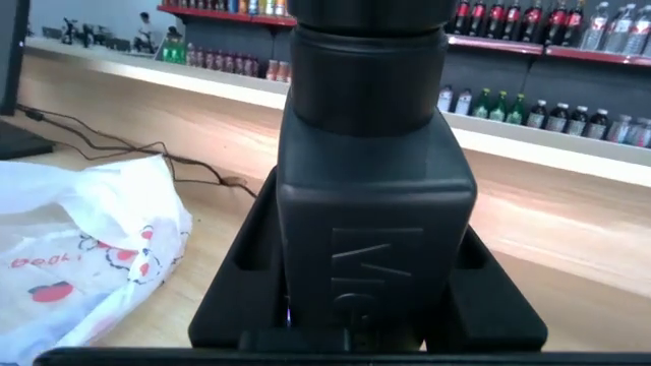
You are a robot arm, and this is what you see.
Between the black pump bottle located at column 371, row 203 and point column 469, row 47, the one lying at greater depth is point column 469, row 47.
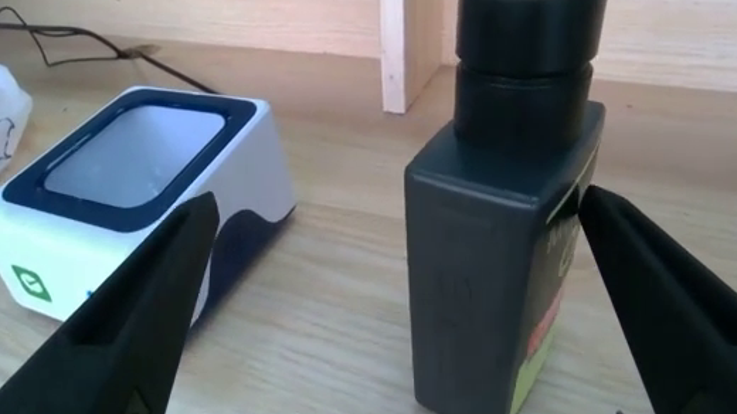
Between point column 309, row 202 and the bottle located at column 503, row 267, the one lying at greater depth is point column 309, row 202.
